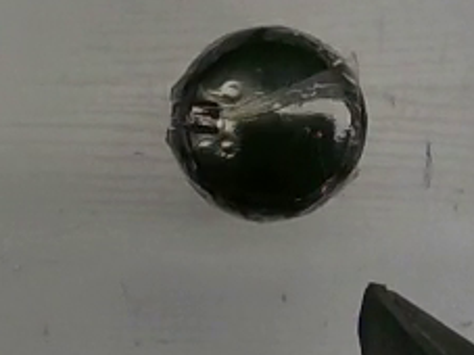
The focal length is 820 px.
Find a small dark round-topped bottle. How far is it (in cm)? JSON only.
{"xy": [266, 122], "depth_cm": 16.9}
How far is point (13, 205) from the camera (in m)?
0.280
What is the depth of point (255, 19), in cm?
27.3
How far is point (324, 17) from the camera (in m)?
0.272
